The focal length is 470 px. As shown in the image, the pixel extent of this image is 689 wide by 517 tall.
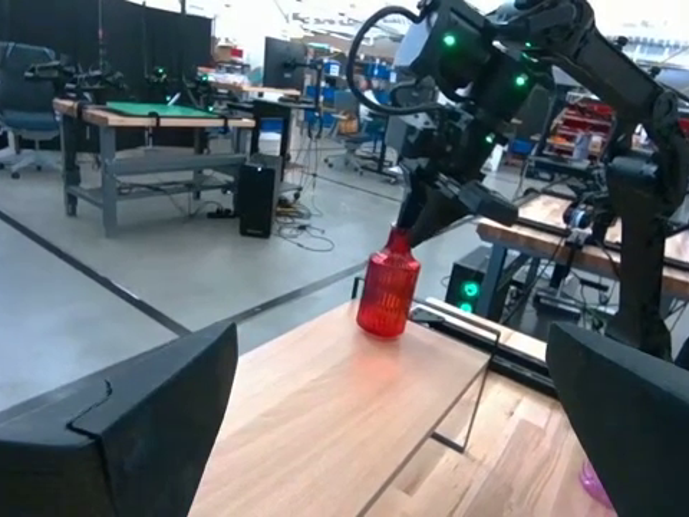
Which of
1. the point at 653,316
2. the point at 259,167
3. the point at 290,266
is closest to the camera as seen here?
the point at 653,316

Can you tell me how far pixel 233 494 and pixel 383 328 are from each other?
0.270 meters

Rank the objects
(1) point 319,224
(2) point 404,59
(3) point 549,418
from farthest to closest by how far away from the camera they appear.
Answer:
(1) point 319,224
(3) point 549,418
(2) point 404,59

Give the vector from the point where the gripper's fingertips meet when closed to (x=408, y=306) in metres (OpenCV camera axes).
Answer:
(0.064, 0.038, 0.446)

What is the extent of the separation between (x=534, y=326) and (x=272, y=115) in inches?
117.56

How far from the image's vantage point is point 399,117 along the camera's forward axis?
437 mm

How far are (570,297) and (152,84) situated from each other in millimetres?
3363

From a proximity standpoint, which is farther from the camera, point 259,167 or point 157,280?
point 259,167

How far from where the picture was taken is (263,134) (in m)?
4.627

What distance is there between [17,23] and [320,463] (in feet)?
16.716

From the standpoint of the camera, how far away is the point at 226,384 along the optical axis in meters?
0.100

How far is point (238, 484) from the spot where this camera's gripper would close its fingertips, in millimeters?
278

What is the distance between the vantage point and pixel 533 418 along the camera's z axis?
2.232ft

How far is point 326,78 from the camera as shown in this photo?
5.127 metres

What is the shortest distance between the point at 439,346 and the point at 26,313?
7.848 ft

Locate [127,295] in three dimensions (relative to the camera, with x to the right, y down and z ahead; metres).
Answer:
(-1.201, 0.202, 2.587)

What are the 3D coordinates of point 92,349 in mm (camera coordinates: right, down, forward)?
(-1121, 406, 2080)

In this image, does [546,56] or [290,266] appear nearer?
[546,56]

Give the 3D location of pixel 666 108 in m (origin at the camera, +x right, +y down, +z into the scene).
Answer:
(0.344, -0.160, 0.484)

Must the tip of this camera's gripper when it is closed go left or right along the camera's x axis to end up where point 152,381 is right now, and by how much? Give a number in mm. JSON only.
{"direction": "left", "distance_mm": 43}

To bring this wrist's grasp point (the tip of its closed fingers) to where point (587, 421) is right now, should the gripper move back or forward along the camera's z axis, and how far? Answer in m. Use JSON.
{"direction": "back", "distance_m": 0.020}

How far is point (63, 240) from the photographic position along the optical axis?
3.156 m

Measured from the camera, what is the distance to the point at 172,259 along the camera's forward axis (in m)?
3.105

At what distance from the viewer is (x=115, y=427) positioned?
0.062m

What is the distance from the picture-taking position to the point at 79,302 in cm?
243.6

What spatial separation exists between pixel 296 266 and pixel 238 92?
6.113 feet

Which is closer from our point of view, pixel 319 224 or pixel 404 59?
pixel 404 59
